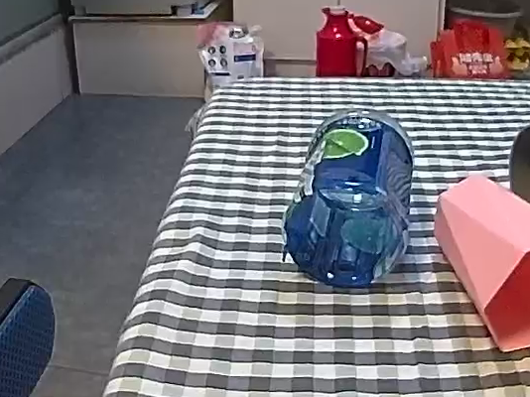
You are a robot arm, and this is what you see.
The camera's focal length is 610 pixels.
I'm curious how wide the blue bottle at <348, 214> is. My estimate is 6.2 centimetres.
